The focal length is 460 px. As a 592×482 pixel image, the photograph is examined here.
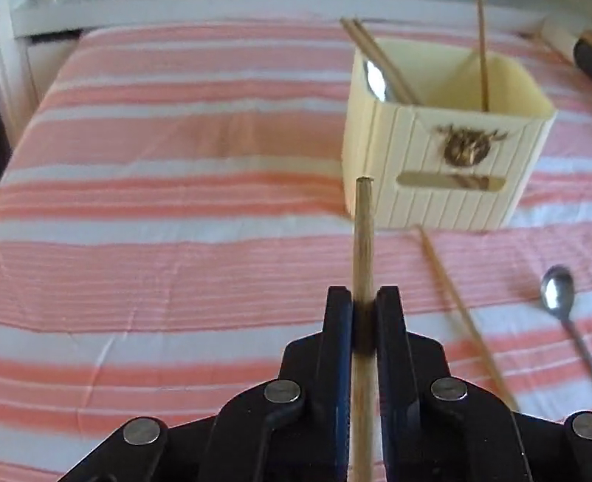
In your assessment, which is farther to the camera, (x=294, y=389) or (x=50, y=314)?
(x=50, y=314)

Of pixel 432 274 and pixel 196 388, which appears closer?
pixel 196 388

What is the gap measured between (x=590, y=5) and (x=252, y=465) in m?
1.202

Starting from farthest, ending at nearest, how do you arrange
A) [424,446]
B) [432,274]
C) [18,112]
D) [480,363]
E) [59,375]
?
[18,112]
[432,274]
[480,363]
[59,375]
[424,446]

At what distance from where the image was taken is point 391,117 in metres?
0.315

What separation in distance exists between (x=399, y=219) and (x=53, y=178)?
1.116 ft

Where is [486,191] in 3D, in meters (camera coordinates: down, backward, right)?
(-0.040, -0.361, 0.161)

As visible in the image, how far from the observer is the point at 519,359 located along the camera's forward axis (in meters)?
0.307

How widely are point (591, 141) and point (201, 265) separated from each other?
0.521 meters

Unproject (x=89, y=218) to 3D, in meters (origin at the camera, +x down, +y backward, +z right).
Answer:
(-0.015, -0.382, -0.187)

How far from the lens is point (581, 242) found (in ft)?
1.274

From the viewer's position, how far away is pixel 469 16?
2.408ft

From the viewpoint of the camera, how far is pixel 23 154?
1.439ft

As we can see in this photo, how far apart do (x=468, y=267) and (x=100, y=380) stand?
30.1 cm

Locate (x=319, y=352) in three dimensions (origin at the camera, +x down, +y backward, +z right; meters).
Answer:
(0.024, -0.097, 0.005)

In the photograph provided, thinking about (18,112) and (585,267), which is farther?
(18,112)

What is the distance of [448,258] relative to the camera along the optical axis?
372 mm

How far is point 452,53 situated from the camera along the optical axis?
1.292ft

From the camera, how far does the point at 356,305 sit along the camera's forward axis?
12.1 centimetres

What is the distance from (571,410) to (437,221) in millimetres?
199

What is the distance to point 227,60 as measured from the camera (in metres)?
0.594

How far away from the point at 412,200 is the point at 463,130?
0.257ft

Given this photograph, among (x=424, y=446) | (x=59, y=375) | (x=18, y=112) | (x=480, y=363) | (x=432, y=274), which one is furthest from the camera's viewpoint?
(x=18, y=112)
